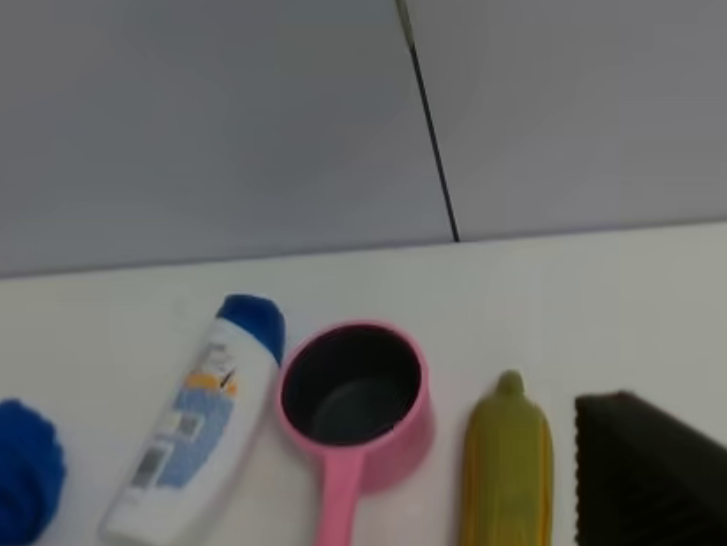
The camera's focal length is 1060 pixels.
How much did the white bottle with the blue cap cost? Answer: I can't tell its price from a photo.
Checking: how far is the surface at [644, 106] from my camera right now? [cm] Answer: ~58.4 centimeters
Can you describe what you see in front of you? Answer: I see a white surface with a white bottle with a blue cap, a pink pot with a dark inside, a yellow-green corn-like object, part of something blue at the left and a dark object at the right, with grey panels behind.
Distance of the corn at [500, 523] from the lens? [cm] Answer: ~49.6 centimeters
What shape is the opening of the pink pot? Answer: The opening of the pink pot is round.
Let me know the depth of the surface at [590, 145]. [cm] Answer: ~61.2 centimeters
